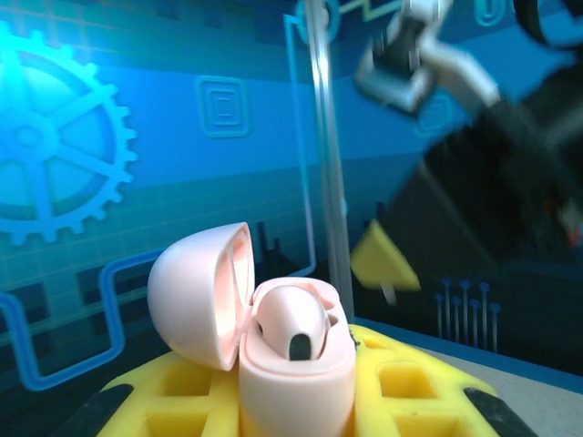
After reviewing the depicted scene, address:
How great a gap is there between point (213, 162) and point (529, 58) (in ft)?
1.82

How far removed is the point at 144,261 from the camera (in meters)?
0.59

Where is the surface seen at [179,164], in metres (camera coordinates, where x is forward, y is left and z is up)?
(0.630, 0.198, 0.095)

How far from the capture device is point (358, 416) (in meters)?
0.06

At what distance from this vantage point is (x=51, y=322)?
1.628 ft

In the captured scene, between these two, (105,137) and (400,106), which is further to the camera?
(105,137)

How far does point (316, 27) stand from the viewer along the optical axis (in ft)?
2.69

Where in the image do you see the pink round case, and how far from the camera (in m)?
[291, 364], 0.054 m

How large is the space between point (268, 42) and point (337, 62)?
0.574 ft

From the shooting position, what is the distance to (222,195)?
2.276 ft

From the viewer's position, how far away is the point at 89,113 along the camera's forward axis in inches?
20.72

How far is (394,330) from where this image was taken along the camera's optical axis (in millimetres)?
846

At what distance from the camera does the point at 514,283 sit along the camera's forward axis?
2.155ft

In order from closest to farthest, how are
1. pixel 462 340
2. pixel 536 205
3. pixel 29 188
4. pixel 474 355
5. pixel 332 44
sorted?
pixel 536 205
pixel 29 188
pixel 474 355
pixel 462 340
pixel 332 44

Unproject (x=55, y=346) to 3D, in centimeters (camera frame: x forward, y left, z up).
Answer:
(49.9, 33.6, -18.3)

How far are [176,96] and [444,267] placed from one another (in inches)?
23.00

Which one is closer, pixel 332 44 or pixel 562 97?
pixel 562 97

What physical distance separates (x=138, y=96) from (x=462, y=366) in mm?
749
